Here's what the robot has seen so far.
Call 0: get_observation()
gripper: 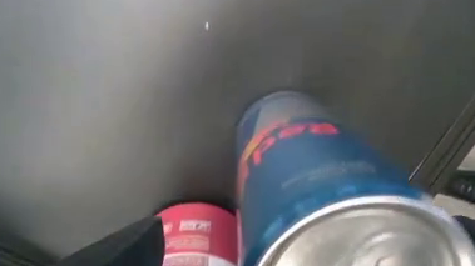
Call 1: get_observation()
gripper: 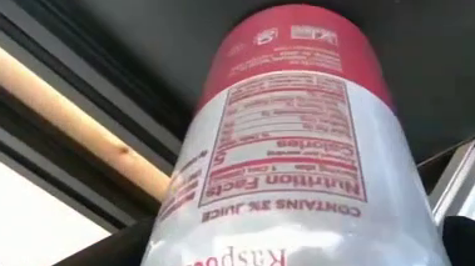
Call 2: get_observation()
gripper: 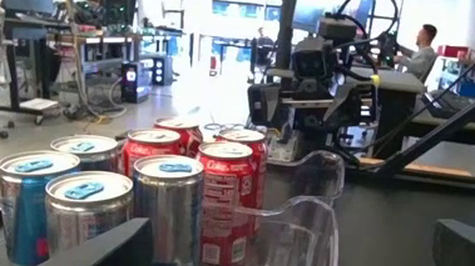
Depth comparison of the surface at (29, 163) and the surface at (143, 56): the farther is the surface at (143, 56).
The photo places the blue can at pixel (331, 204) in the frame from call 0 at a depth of 0.076 metres.
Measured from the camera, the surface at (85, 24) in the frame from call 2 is 4.040 metres away.
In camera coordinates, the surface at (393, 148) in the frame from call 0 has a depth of 0.210 metres.
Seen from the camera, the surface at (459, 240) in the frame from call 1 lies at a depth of 0.093 metres.
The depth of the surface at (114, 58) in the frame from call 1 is 0.171 metres.
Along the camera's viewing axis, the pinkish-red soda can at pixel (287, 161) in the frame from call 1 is 0.076 metres out.
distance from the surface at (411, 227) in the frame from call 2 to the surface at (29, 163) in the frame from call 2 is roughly 0.454 metres
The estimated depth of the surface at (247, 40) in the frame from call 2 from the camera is 4.235 metres.
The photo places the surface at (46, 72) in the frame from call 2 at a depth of 3.920 metres.
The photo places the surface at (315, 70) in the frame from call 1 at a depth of 0.099 metres.
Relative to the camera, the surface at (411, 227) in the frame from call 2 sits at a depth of 0.520 metres.
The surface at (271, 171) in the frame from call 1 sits 0.075 metres from the camera.
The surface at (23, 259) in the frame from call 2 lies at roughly 0.286 metres from the camera.
